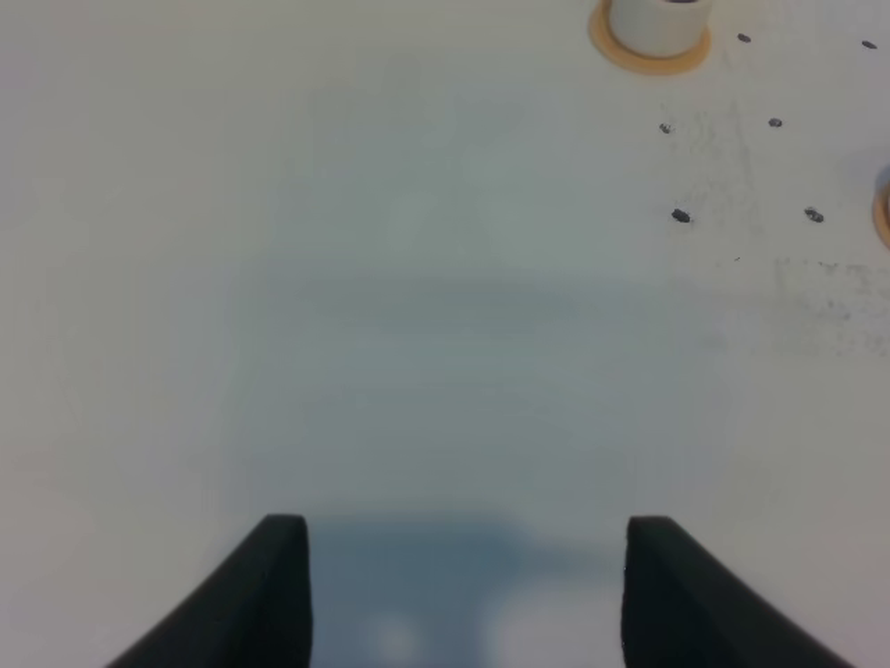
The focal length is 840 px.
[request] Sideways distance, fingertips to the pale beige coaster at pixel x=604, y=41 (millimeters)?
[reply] 85 millimeters right.
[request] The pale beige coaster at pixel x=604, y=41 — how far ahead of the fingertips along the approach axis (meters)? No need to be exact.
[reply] 0.41 meters.
